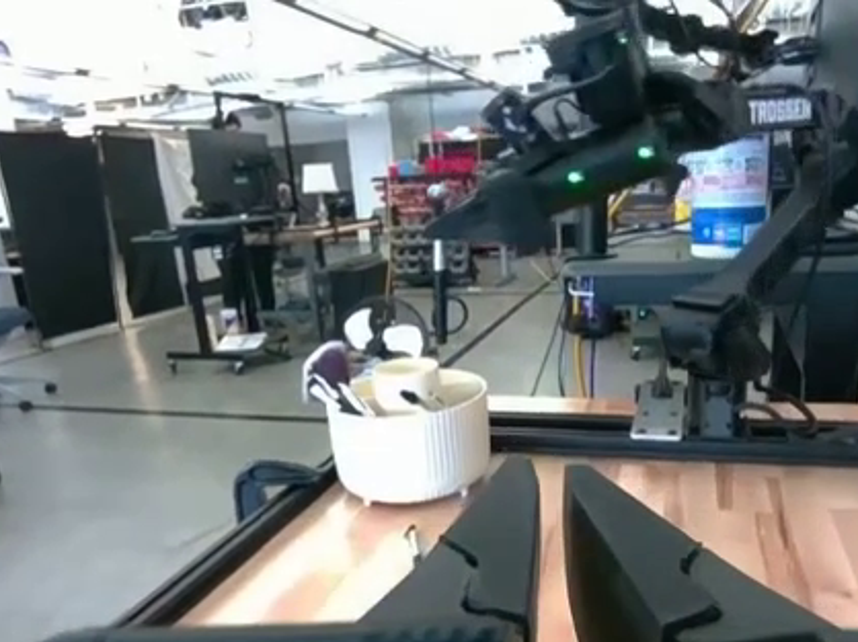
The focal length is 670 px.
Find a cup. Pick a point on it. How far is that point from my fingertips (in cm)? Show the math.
Where the fingertips would meet: at (558, 491), depth ≈ 11.0 cm
Cup: at (401, 376), depth ≈ 58.2 cm
Forward = object depth - fingertip depth = 58.2 - 11.0 = 47.2 cm
Right of the fingertips ≈ -9.3 cm
Down from the fingertips ≈ -1.8 cm
Straight-line distance = √(forward² + right² + down²) = √(47.2² + (-9.3)² + (-1.8)²) = 48.1 cm
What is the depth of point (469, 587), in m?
0.065
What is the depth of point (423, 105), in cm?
509.4
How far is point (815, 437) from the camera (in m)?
0.634
